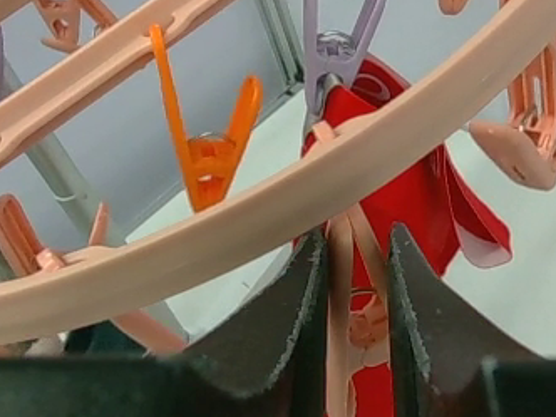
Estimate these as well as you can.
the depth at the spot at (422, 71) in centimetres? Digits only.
77.0

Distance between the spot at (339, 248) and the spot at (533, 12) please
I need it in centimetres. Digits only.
6.8

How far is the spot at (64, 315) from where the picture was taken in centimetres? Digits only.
14.4

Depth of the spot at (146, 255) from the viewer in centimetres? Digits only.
13.4

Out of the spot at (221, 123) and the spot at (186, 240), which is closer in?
spot at (186, 240)

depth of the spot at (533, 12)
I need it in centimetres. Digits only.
13.6

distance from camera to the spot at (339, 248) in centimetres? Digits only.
13.9

